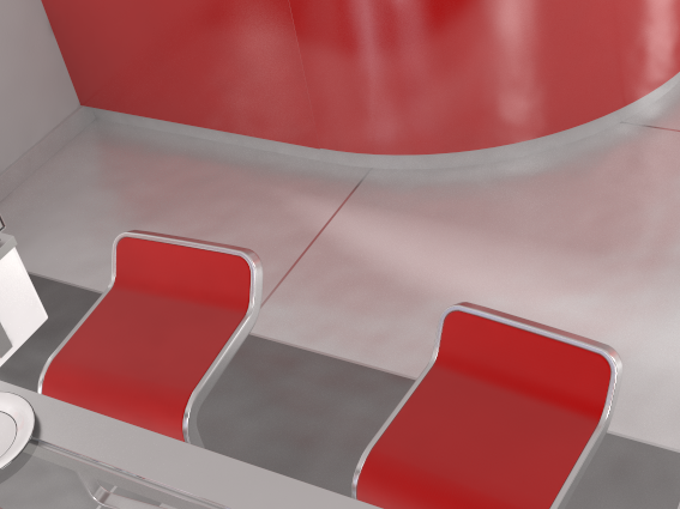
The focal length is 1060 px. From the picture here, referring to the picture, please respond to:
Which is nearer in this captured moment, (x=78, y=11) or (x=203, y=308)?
(x=203, y=308)

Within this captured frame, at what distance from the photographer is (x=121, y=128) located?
15.2 feet

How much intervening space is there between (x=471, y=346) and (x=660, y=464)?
96 centimetres

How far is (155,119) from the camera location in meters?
4.55

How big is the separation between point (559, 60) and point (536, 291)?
2.88 feet

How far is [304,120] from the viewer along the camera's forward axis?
160 inches

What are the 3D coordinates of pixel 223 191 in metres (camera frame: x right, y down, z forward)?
(-0.45, -0.25, 4.16)

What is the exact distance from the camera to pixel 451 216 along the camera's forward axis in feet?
12.5

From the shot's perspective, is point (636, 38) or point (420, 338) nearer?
point (420, 338)

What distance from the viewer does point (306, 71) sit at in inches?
153

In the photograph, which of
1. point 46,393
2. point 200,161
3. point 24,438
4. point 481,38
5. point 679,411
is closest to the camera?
point 24,438

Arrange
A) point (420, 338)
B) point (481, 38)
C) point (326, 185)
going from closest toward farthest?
point (420, 338) < point (481, 38) < point (326, 185)

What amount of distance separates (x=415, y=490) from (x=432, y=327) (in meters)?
1.40

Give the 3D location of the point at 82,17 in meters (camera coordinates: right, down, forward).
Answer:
(-1.02, -0.94, 4.30)

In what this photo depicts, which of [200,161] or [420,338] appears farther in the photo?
[200,161]

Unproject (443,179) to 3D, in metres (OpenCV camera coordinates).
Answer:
(0.39, -0.28, 3.99)

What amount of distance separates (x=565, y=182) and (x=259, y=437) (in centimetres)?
151

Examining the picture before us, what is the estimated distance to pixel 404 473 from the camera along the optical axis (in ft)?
6.70

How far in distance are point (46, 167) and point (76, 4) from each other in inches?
27.1

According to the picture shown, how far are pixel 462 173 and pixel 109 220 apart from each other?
1360 millimetres

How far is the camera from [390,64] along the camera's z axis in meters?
3.75

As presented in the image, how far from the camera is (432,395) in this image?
218 cm

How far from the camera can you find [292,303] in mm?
3593
